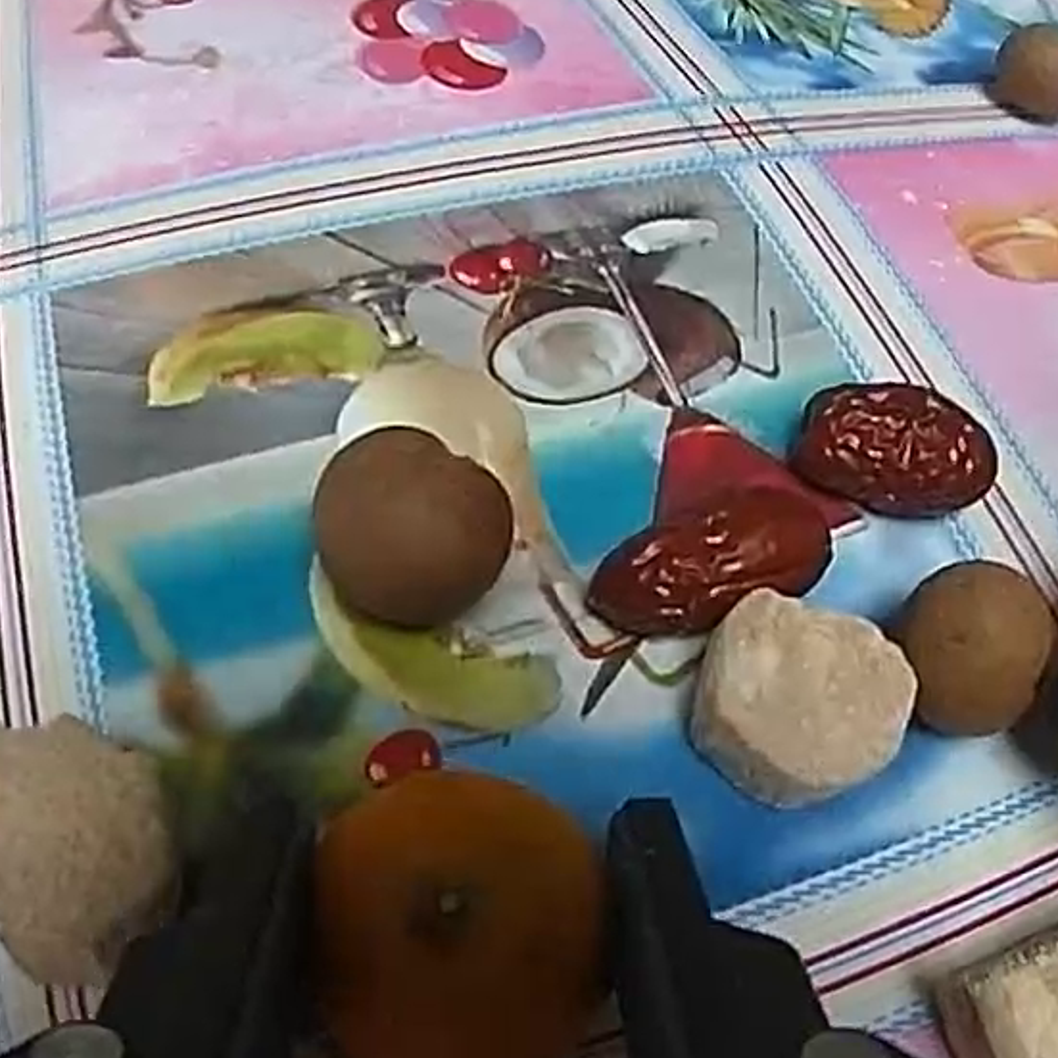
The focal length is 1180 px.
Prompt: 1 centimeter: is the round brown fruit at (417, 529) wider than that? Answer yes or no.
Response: yes

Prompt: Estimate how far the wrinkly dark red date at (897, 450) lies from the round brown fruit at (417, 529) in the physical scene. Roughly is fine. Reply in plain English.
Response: It's about 7 centimeters.

